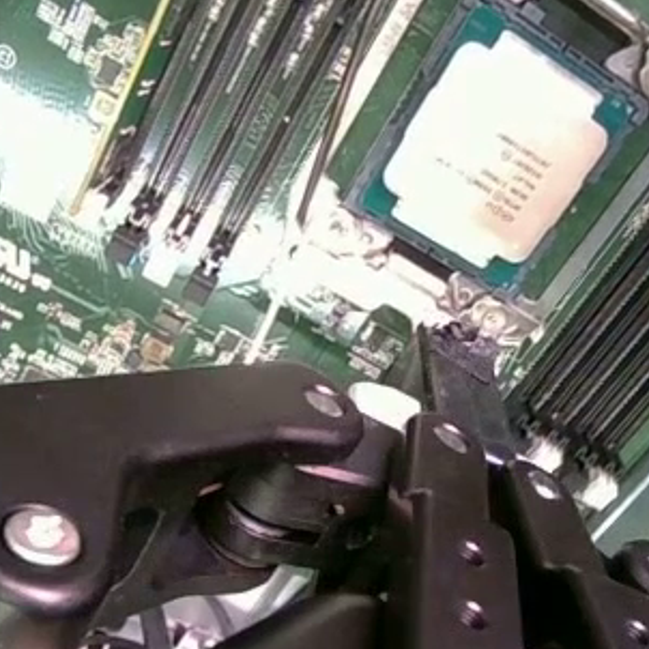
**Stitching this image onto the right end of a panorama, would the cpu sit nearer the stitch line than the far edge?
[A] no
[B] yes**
[A] no

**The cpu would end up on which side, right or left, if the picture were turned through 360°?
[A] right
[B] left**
[A] right

